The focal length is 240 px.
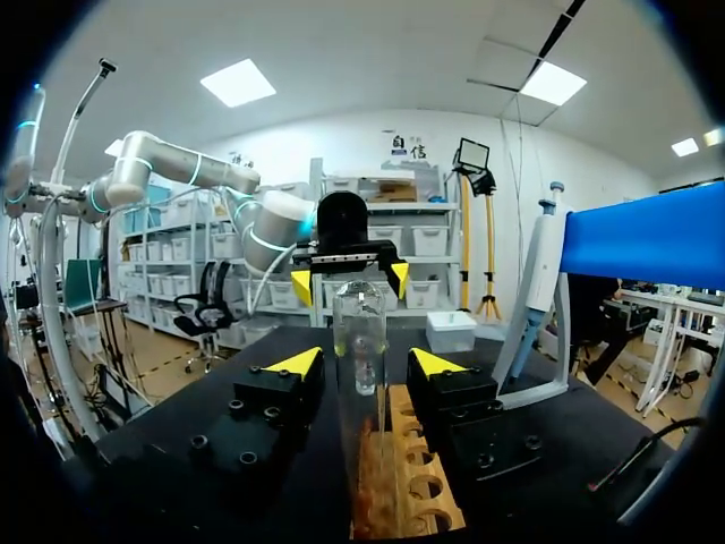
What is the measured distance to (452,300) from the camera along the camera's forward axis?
205.2 cm

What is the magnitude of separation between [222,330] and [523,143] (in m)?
3.955

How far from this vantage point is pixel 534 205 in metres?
2.161

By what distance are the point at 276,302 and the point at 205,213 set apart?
1390mm

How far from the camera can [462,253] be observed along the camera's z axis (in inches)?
66.16

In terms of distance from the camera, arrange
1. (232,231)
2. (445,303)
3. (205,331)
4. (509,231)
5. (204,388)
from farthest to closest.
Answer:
1. (232,231)
2. (509,231)
3. (445,303)
4. (205,331)
5. (204,388)

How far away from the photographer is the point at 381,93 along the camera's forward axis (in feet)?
6.568

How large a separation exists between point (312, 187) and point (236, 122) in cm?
168.4

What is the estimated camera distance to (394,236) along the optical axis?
1.824 metres

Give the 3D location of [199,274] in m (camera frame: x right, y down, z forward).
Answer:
(-1.791, 0.109, 2.109)

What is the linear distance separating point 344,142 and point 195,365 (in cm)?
271.2

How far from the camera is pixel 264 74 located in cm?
152.5

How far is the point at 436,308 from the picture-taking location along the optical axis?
1844 millimetres

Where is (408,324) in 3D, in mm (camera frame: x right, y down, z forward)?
(367, 535, 2069)

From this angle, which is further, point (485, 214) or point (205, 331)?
point (485, 214)

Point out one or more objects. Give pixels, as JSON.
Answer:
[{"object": "test tube", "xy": [359, 329]}]

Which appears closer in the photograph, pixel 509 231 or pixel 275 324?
pixel 275 324

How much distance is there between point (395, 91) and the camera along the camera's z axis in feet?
6.413
